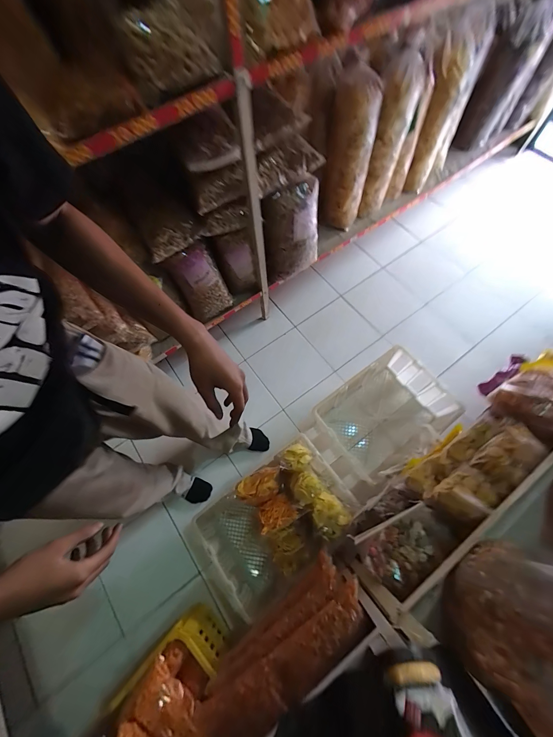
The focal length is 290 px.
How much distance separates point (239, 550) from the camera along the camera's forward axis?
1.042 meters

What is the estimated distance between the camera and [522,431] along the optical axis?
650mm

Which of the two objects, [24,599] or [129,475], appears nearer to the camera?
[24,599]

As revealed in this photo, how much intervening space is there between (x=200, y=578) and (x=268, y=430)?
0.566m

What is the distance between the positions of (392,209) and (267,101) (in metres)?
0.853

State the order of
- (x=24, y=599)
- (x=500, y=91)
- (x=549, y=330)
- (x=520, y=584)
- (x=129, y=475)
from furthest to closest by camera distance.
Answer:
1. (x=549, y=330)
2. (x=500, y=91)
3. (x=129, y=475)
4. (x=520, y=584)
5. (x=24, y=599)

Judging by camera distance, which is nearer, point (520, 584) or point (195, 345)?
point (195, 345)

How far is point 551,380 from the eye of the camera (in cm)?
69.3

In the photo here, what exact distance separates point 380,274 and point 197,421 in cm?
114.6

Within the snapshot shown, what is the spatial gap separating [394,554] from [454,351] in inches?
37.77

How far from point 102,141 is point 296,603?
3.422ft

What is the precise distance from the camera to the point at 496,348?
4.030 ft

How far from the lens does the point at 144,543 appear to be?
1.049m

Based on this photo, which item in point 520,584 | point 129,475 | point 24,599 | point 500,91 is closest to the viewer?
point 24,599

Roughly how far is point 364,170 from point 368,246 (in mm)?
434

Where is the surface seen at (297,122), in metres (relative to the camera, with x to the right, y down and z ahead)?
(0.054, -0.635, 0.732)

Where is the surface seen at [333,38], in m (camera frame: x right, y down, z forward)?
(0.124, -0.719, 0.614)

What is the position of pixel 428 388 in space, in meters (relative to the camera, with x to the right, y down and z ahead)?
(0.599, 0.078, 1.119)

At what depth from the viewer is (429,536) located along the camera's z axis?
24.39 inches

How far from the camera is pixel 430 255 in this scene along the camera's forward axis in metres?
1.390

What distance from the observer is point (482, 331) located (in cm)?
126.1

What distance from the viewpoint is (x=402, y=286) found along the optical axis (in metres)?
1.379

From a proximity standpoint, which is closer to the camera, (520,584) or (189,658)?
(520,584)
